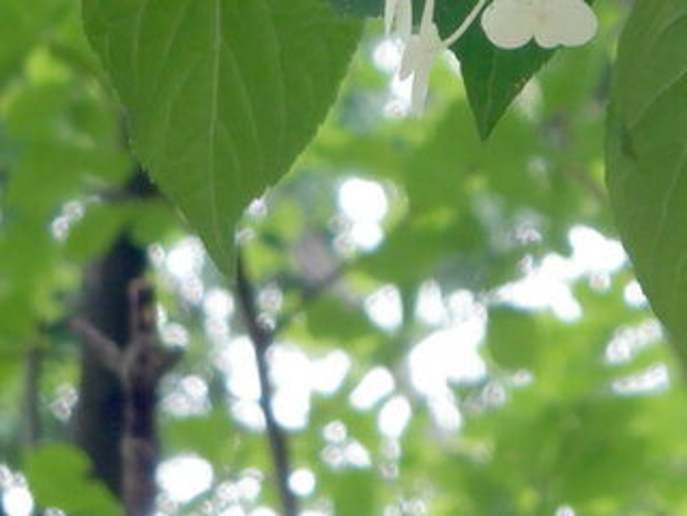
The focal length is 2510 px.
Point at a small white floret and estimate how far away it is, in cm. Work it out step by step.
Position in the image: (539, 20)
Edge pixels: (481, 20), (595, 18)
Apparent span = sqrt((595 - 481)^2 + (20 - 18)^2) = 114 px
Actual span: about 2.4 cm
Depth = focal length * actual span / apparent span = 2510 * 2.4 / 114 = 52.8 cm
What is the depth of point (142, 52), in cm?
62.5
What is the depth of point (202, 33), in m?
0.627
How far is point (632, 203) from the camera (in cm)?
60.5
